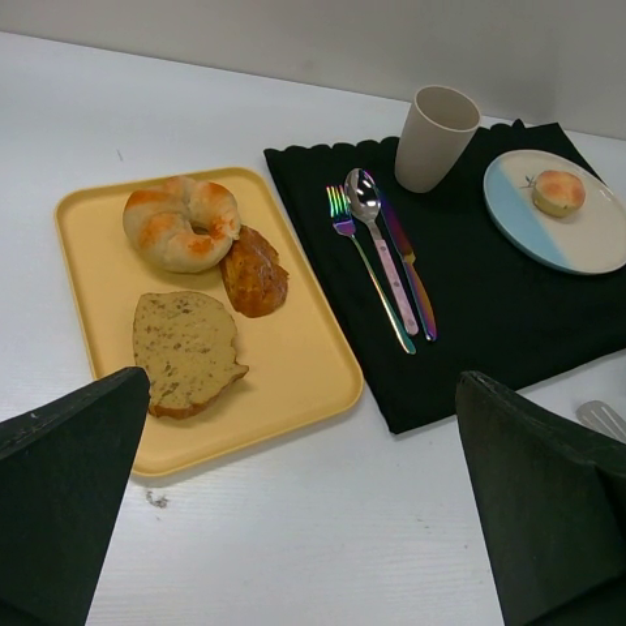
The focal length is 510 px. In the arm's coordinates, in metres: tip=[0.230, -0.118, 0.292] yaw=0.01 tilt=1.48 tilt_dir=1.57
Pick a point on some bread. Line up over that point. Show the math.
Bread: pixel (183, 331)
Going straight down, the gripper lands at: (232, 550)
Offset right in the picture ≈ -0.060 m
Offset up in the picture ≈ 0.166 m
Picture right, in the arm's axes = (cos(yaw), sin(yaw)) = (cos(0.01), sin(0.01)) = (1.000, 0.010)
Picture up, in the arm's axes = (-sin(yaw), cos(yaw)) = (-0.010, 1.000)
Move = offset right × picture right + offset up × picture up = -0.060 × (1.000, 0.010) + 0.166 × (-0.010, 1.000) = (-0.062, 0.165) m
Target = tip + move = (0.230, -0.118) + (-0.062, 0.165) = (0.168, 0.047) m
Length of the move = √((-0.062)² + 0.165²) = 0.176 m
Lined up before moving (within 0.02 m)? 0.176 ≥ 0.02, so no
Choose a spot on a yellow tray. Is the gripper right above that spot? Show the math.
Yellow tray: pixel (304, 378)
Going straight down, the gripper lands at: (232, 550)
Offset right in the picture ≈ 0.049 m
Offset up in the picture ≈ 0.147 m
Picture right, in the arm's axes = (cos(yaw), sin(yaw)) = (cos(0.01), sin(0.01)) = (1.000, 0.010)
Picture up, in the arm's axes = (-sin(yaw), cos(yaw)) = (-0.010, 1.000)
Move = offset right × picture right + offset up × picture up = 0.049 × (1.000, 0.010) + 0.147 × (-0.010, 1.000) = (0.048, 0.147) m
Target = tip + move = (0.230, -0.118) + (0.048, 0.147) = (0.278, 0.029) m
Length of the move = √(0.048² + 0.147²) = 0.155 m
Lined up (within 0.02 m)? 0.155 ≥ 0.02, so no
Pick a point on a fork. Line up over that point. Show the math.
Fork: pixel (339, 205)
Going straight down, the gripper lands at: (232, 550)
Offset right in the picture ≈ 0.081 m
Offset up in the picture ≈ 0.356 m
Picture right, in the arm's axes = (cos(yaw), sin(yaw)) = (cos(0.01), sin(0.01)) = (1.000, 0.010)
Picture up, in the arm's axes = (-sin(yaw), cos(yaw)) = (-0.010, 1.000)
Move = offset right × picture right + offset up × picture up = 0.081 × (1.000, 0.010) + 0.356 × (-0.010, 1.000) = (0.077, 0.357) m
Target = tip + move = (0.230, -0.118) + (0.077, 0.357) = (0.307, 0.239) m
Length of the move = √(0.077² + 0.357²) = 0.365 m
Lined up before moving (within 0.02 m)? 0.365 ≥ 0.02, so no
